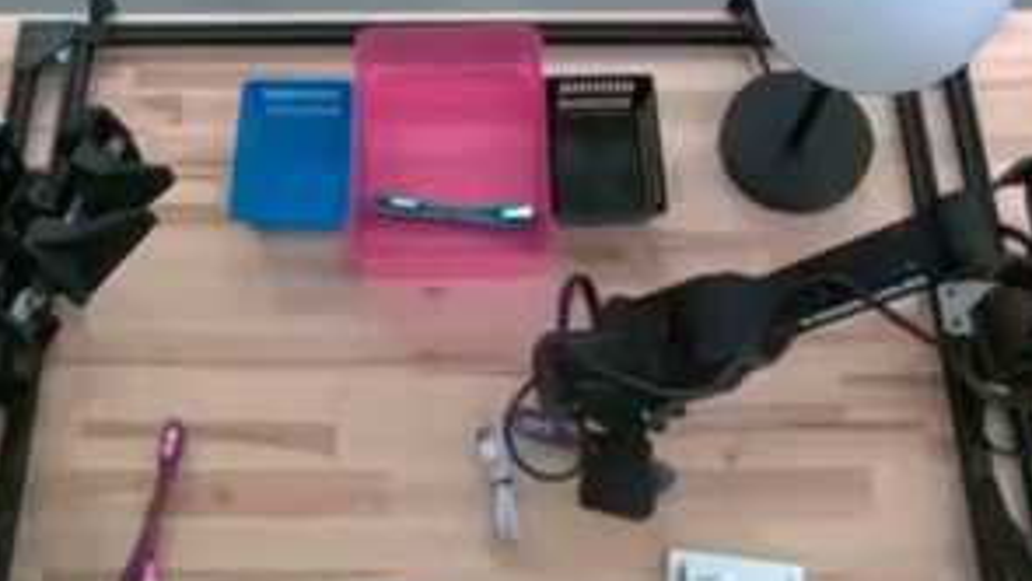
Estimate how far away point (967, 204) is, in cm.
68.0
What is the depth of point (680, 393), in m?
0.788
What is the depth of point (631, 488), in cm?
88.9
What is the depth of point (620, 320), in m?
0.960
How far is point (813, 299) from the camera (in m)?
0.731
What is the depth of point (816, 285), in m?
0.732
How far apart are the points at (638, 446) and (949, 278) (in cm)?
32.7
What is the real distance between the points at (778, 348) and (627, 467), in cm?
19.1
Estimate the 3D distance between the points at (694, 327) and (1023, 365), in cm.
31.0
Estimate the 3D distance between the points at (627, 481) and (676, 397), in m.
0.135
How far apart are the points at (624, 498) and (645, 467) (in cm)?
3.3
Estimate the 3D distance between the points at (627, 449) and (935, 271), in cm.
32.1
